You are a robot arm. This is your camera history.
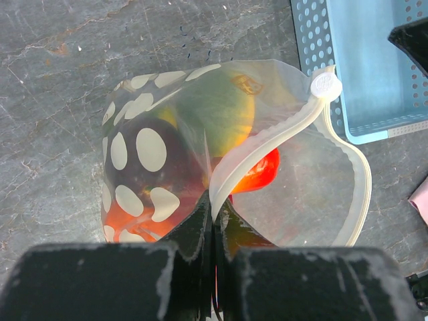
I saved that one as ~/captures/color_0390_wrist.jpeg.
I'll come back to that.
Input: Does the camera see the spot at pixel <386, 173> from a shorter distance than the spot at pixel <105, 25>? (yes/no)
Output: no
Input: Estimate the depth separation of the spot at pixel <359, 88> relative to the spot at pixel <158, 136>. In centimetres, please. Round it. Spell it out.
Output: twenty-one centimetres
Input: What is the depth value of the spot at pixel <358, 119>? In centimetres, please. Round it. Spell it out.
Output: forty-one centimetres
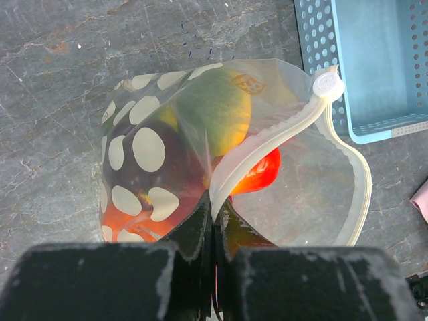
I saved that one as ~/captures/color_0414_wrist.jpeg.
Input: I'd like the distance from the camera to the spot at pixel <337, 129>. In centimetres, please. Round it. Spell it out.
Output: thirty-three centimetres
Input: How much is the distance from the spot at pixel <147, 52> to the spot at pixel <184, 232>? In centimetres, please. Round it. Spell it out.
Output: twenty-nine centimetres
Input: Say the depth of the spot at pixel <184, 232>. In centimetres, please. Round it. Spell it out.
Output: nine centimetres
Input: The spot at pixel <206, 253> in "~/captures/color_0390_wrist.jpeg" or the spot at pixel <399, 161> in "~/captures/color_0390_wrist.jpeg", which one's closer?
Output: the spot at pixel <206, 253> in "~/captures/color_0390_wrist.jpeg"
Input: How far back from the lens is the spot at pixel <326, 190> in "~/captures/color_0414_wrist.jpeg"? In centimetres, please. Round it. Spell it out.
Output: forty centimetres
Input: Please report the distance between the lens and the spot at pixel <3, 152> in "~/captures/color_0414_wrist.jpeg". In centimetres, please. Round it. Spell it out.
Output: twenty-eight centimetres
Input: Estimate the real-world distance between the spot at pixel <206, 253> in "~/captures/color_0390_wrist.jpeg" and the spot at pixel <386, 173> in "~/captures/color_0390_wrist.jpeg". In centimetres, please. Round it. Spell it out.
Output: forty-seven centimetres
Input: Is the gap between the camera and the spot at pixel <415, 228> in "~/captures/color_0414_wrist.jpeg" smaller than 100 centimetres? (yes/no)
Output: yes
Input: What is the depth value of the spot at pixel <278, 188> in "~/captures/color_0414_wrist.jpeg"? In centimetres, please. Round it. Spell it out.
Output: thirty-eight centimetres
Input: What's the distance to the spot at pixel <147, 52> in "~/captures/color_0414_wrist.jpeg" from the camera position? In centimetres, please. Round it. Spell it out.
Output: thirty-two centimetres
